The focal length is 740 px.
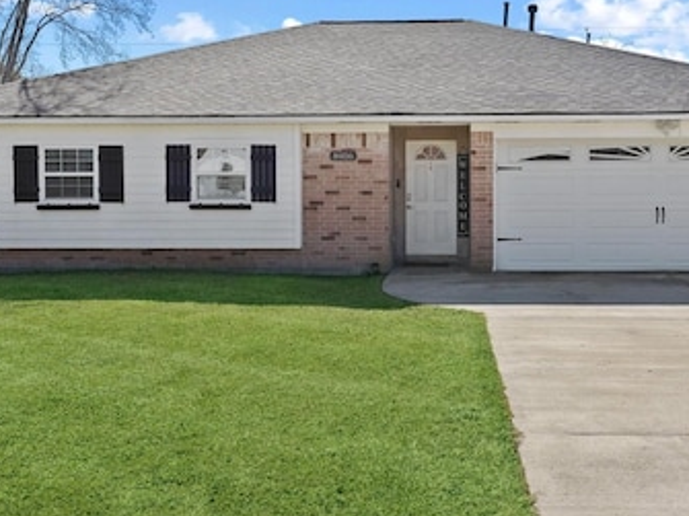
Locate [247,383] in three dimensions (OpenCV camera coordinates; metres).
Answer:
(-0.72, 0.94, 5.78)

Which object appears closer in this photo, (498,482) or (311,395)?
(498,482)

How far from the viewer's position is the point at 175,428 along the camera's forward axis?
189 inches

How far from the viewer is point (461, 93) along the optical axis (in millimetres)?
12750

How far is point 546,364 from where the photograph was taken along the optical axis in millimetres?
6420

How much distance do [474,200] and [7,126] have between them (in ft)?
26.6

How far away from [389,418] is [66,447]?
76.2 inches

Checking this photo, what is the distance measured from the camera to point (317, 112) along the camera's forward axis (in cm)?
1225

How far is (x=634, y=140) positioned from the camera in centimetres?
1200

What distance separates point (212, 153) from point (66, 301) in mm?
4086

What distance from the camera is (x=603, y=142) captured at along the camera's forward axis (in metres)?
12.1

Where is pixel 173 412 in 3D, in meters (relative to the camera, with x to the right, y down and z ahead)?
(-1.12, 1.02, 5.12)

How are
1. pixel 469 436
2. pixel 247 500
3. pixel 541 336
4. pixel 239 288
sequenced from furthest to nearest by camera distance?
pixel 239 288 > pixel 541 336 > pixel 469 436 > pixel 247 500

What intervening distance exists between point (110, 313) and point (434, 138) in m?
7.08

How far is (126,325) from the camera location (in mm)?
8082

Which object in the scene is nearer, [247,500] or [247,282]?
[247,500]

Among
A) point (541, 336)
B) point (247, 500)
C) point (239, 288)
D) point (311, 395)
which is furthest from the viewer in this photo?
point (239, 288)

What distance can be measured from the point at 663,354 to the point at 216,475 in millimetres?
4539

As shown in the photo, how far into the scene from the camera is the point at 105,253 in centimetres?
1328

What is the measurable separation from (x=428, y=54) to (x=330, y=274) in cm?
553

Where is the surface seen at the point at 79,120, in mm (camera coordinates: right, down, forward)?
(-4437, -2337, 12675)

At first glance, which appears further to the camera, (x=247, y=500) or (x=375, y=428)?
(x=375, y=428)

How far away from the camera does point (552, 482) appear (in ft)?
13.1
